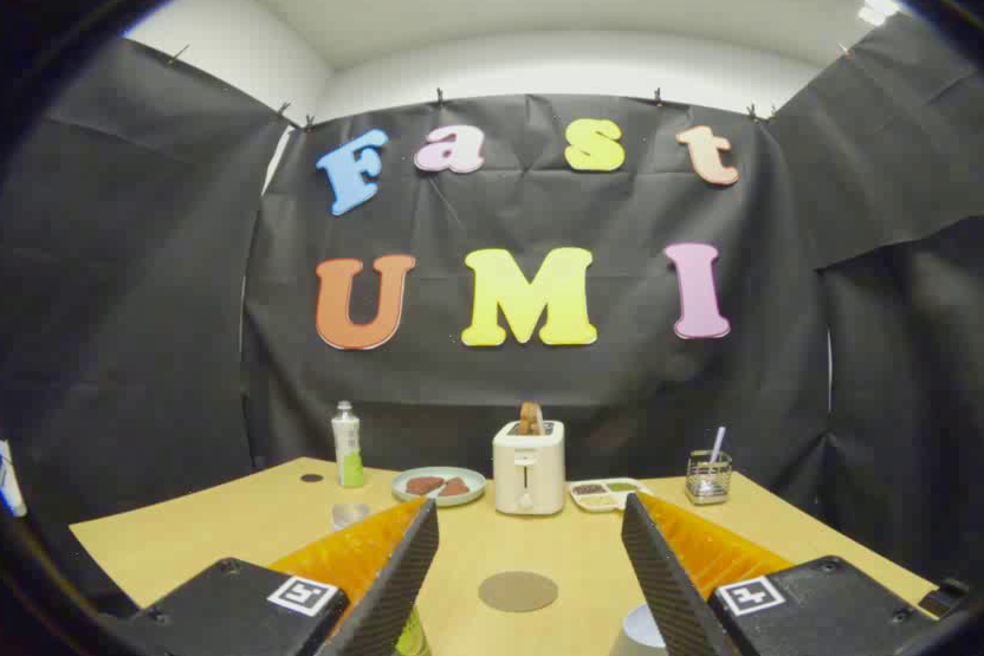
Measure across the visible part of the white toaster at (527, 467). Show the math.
True size ≈ 12.2 cm
Edges: (493, 468), (563, 466)
Size in pixels = sqrt((563 - 493)^2 + (468 - 466)^2) = 70 px
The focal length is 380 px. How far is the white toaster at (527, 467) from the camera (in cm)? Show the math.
Distance = focal length * true size / size in pixels = 380 * 12.2 / 70 = 66.2 cm
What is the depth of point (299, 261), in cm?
100.9
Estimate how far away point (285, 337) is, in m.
0.97
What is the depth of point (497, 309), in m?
0.97
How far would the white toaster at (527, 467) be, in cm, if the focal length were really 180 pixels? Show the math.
Distance = focal length * true size / size in pixels = 180 * 12.2 / 70 = 31.4 cm
